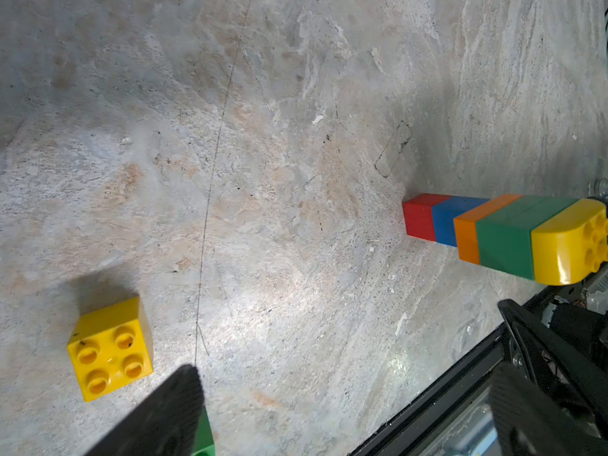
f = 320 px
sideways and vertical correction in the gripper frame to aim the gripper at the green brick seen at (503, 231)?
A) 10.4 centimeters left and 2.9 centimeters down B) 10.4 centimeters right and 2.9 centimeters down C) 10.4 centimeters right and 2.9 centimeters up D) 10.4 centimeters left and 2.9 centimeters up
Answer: B
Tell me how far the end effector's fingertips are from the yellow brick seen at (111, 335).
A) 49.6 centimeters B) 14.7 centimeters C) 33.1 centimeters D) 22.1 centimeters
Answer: B
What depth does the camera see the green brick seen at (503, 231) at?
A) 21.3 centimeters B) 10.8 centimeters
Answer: A
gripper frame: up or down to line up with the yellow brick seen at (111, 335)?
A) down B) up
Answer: A
